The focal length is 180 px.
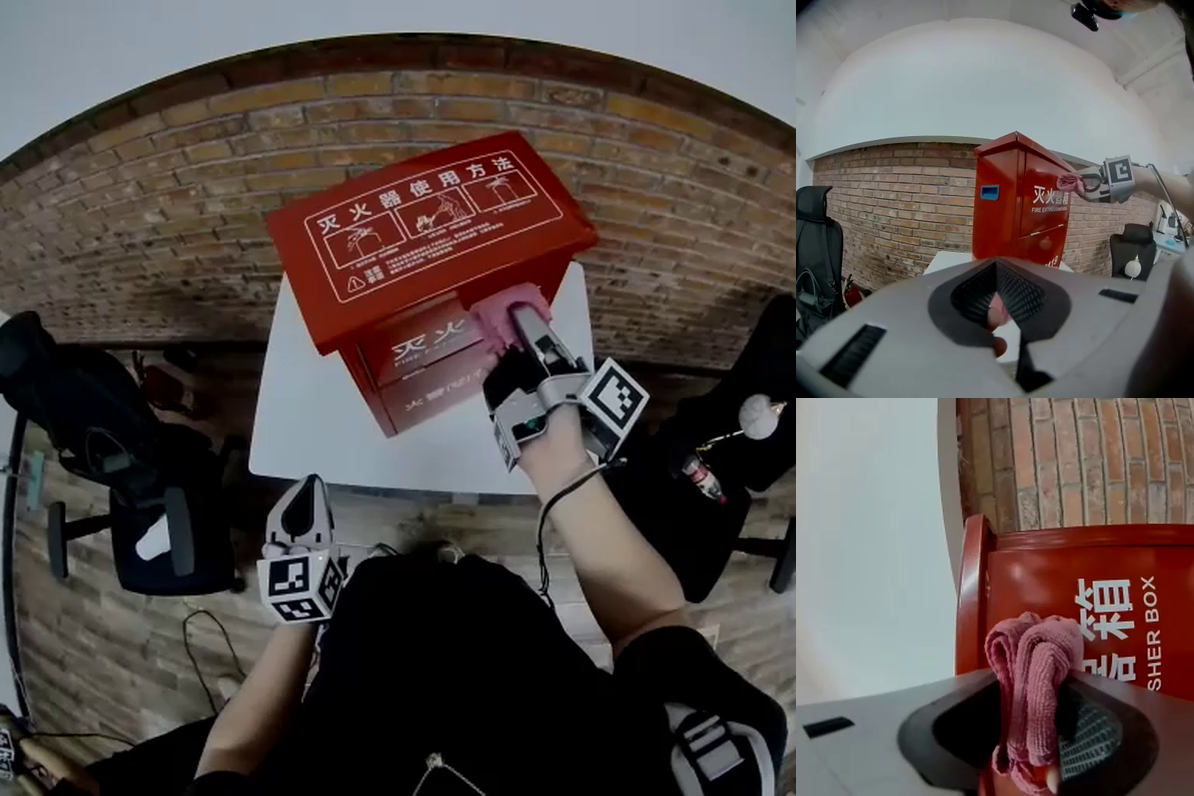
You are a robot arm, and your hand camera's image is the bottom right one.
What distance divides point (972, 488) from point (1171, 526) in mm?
492

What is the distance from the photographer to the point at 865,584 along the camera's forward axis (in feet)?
1.75

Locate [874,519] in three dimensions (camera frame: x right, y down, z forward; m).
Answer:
(-0.330, -0.197, 0.442)

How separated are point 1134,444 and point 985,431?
407 mm

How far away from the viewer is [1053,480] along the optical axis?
0.40 metres

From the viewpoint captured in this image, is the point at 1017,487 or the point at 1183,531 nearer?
the point at 1183,531

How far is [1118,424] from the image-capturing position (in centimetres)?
28.3

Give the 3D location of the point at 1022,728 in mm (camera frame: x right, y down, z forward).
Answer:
(11, 64, 81)

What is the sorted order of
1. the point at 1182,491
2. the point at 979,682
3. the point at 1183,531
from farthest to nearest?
the point at 1182,491, the point at 1183,531, the point at 979,682

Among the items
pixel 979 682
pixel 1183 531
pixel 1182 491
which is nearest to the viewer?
pixel 979 682

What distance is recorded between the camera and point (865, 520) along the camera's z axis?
45.4cm

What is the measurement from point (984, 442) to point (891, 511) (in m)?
0.31

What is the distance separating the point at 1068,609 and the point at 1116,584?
4.3 centimetres

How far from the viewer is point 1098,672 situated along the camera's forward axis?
0.388ft

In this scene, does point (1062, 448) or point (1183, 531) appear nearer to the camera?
point (1183, 531)

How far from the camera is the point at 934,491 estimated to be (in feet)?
1.21

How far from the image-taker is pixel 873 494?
1.370ft

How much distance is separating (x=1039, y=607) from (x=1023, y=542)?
57 millimetres

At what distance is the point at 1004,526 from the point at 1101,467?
1.012 ft

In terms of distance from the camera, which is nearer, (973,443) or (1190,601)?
(1190,601)

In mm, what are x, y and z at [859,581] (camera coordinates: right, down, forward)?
(-437, -39, 543)

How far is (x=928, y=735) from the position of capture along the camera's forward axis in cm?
5.0

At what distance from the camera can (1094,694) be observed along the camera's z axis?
2.51 inches
